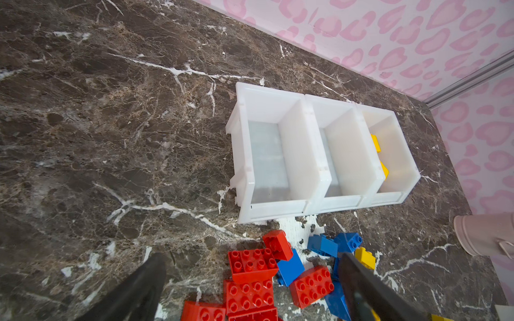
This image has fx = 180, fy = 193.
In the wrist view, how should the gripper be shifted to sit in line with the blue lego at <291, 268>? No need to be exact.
Right by 6 centimetres; down by 16 centimetres

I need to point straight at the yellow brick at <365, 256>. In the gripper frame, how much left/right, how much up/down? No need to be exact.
Right by 20 centimetres; down by 20 centimetres

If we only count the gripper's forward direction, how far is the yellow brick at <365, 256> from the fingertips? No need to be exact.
15 centimetres

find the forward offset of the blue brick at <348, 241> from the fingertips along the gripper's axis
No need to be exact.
14 centimetres

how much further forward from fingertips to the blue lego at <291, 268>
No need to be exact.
10 centimetres

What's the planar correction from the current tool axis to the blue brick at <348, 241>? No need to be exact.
Right by 16 centimetres; down by 15 centimetres

